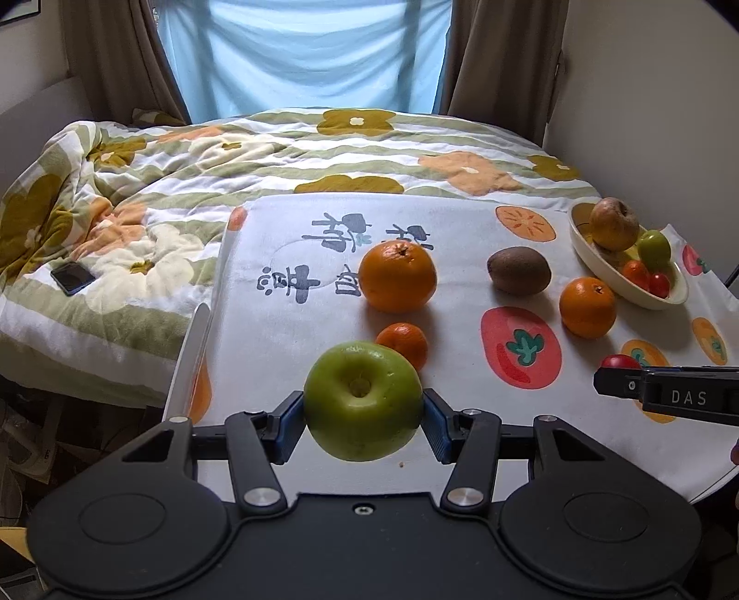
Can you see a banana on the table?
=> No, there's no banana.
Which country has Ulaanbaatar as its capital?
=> Ulaanbaatar is the capital of Mongolia.
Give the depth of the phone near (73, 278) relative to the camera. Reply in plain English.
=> 54.1 centimetres or so.
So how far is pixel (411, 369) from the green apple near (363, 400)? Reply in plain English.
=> About 2.3 centimetres, straight-line.
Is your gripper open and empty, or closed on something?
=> My gripper is closed on a round green fruit that looks like an apple.
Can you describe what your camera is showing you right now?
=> My gripper is holding a green fruit over a white printed tablecloth with oranges, a brown oval fruit and a dish of fruit on it, with a bed and a curtained window behind.
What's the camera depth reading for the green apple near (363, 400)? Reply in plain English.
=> 12.4 centimetres, roughly.
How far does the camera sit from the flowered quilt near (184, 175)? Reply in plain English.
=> Maybe 82.1 centimetres.
